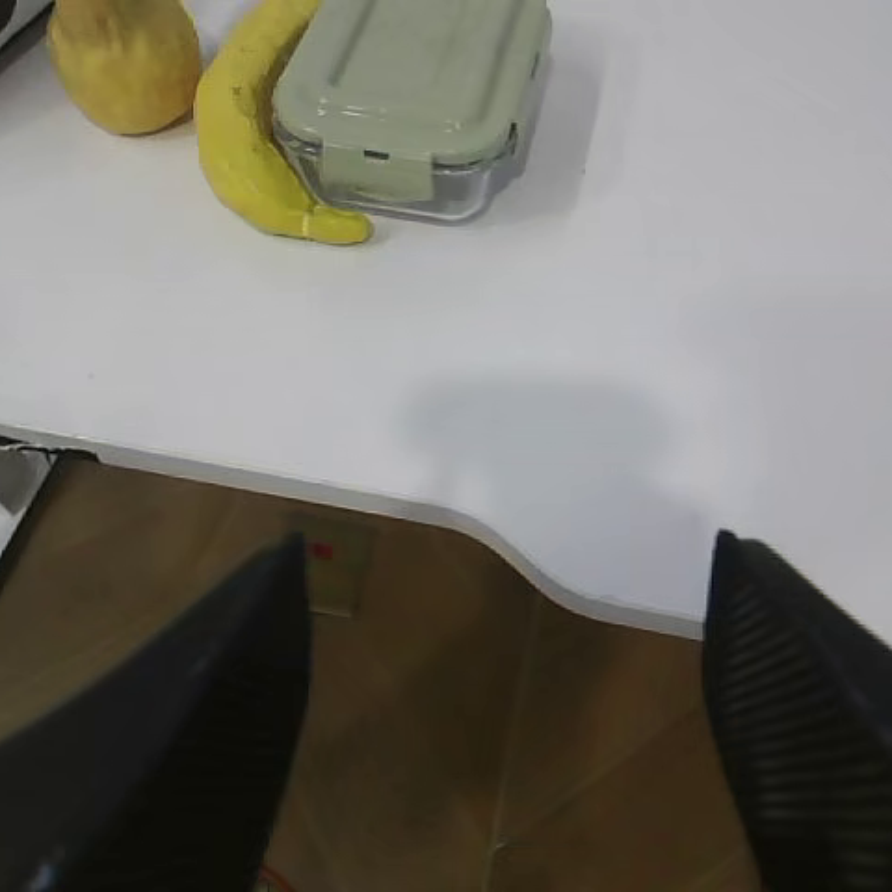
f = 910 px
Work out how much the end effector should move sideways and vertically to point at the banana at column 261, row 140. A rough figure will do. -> Go 100 mm to the left and 17 mm up.
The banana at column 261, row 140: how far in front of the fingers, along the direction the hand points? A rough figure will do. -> Estimated 311 mm.
